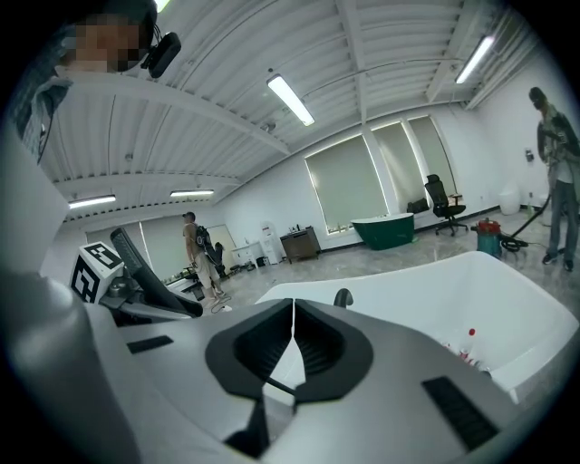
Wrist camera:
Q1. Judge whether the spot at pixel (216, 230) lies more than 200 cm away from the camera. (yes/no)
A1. yes

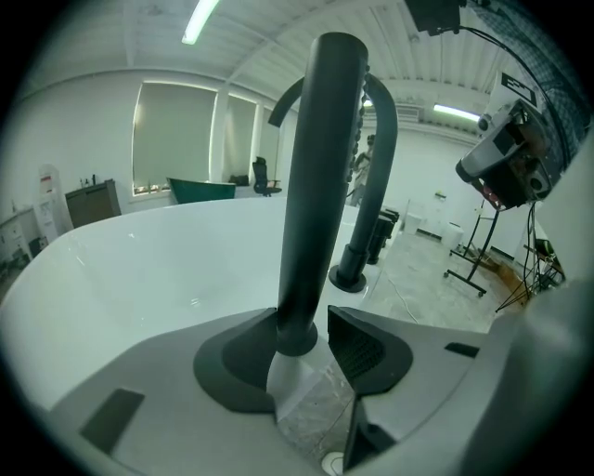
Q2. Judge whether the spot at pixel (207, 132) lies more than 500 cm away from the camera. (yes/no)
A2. no

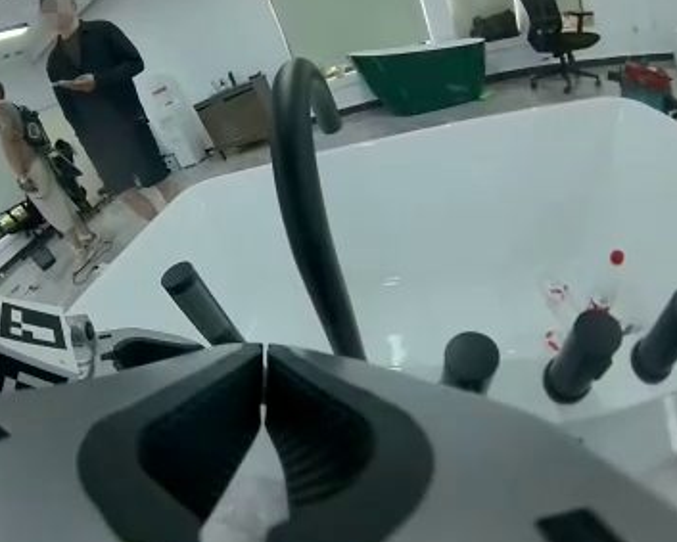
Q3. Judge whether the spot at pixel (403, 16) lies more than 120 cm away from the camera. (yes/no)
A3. yes

